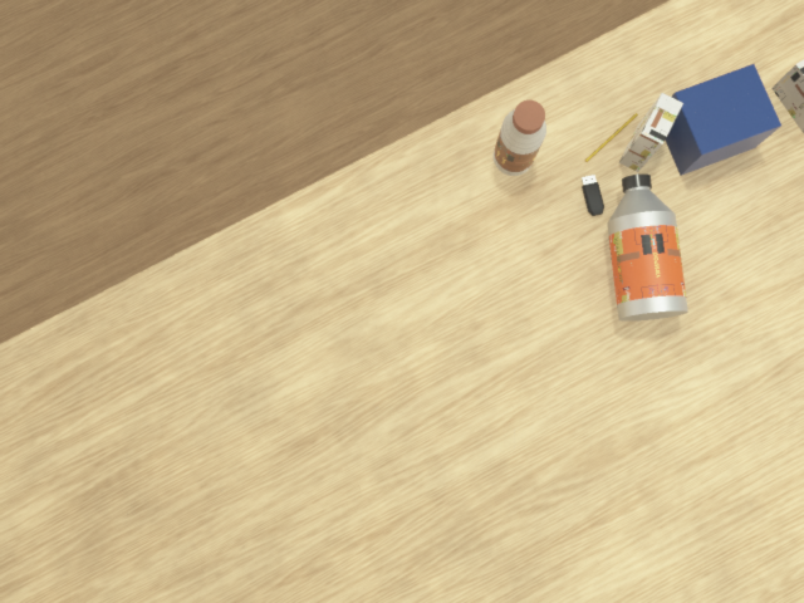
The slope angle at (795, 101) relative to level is 90 degrees.
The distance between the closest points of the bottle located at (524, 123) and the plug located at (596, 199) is 2 inches.
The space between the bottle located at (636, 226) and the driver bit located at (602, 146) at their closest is 2 inches.
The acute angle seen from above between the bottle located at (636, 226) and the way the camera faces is 6 degrees.
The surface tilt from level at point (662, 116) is 0 degrees.
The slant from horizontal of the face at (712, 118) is 0 degrees.
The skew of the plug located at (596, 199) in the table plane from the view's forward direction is 13 degrees.
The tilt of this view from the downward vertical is 8 degrees.
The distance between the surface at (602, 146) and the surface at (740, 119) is 6 inches.
